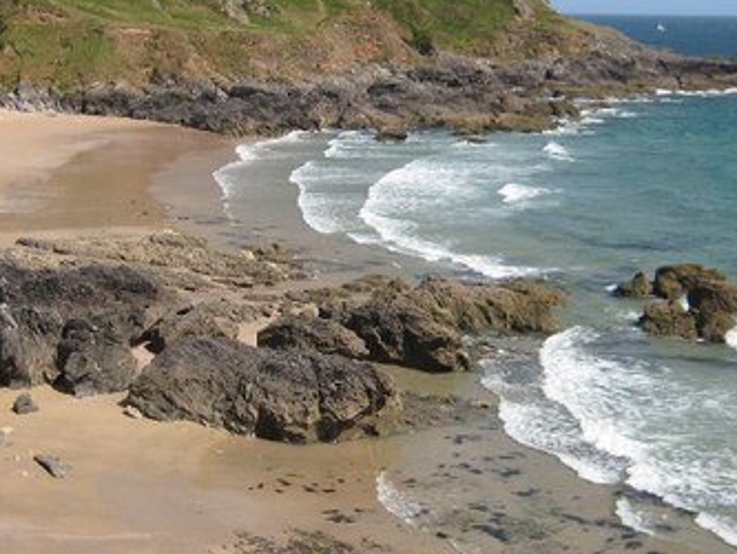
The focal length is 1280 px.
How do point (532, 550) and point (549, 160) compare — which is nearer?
point (532, 550)

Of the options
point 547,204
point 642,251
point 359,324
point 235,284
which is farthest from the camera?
point 547,204

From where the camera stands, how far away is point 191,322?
23075 millimetres

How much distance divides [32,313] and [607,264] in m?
19.0

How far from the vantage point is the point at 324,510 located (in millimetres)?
16644

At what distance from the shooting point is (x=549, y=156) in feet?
194

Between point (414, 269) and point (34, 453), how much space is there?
1680 cm

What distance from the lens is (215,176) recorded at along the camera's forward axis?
49.4 m

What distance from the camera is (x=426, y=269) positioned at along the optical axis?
107 feet

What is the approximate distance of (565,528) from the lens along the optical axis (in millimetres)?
16611

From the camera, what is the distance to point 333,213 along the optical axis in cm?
4116

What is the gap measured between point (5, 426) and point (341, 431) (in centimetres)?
489

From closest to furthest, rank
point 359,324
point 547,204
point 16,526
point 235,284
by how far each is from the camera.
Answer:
point 16,526 → point 359,324 → point 235,284 → point 547,204

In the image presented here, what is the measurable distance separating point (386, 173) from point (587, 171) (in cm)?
879

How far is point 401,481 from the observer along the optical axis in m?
18.0

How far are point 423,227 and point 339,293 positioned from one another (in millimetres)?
11547

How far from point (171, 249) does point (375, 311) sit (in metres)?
9.52

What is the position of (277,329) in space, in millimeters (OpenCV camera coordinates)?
(-1622, 929, 22801)

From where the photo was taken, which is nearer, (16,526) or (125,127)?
(16,526)

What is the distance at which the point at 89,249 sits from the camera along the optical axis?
3152 centimetres

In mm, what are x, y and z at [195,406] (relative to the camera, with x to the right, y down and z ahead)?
(-2584, 1938, 19076)

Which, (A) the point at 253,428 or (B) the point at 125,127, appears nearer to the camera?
(A) the point at 253,428

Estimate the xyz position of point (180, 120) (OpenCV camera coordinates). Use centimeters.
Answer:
(-1006, -834, 6823)
